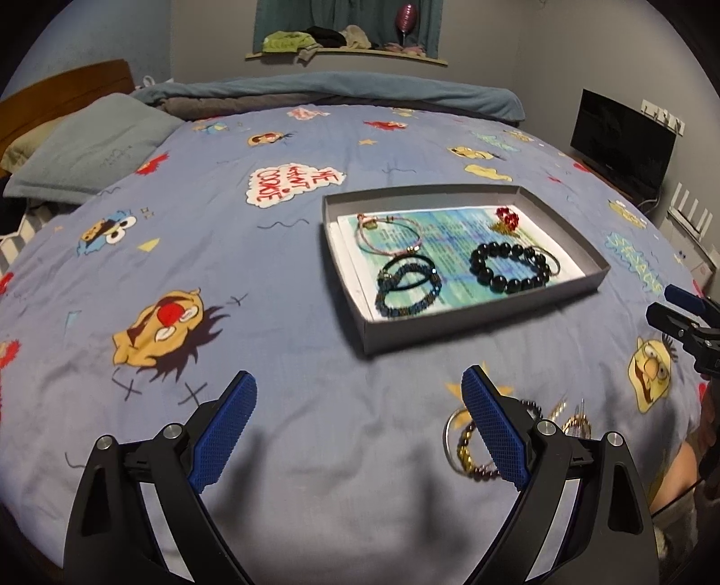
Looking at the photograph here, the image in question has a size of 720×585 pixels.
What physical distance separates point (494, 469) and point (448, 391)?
0.212 feet

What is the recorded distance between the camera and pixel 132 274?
0.236 meters

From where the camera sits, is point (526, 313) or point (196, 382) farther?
point (526, 313)

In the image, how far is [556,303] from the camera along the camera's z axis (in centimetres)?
22.4

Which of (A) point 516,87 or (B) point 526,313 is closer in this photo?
(B) point 526,313

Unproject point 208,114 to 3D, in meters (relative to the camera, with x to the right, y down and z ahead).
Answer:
(-0.610, -0.739, 0.812)

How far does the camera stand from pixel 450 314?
180mm

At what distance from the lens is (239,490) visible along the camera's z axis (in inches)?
4.63

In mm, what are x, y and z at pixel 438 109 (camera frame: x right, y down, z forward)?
(342, -820, 970)

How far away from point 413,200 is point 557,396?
0.268 meters

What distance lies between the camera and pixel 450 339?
0.652 feet

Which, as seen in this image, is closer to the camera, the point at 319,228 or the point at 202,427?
the point at 202,427

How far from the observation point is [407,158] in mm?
480

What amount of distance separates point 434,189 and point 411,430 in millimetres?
281

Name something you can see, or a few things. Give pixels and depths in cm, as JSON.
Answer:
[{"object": "bed", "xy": [293, 342], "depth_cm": 19.4}]

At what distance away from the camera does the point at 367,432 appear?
0.152m

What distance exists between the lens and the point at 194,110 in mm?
785

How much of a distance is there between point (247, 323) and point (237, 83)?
118.3 centimetres
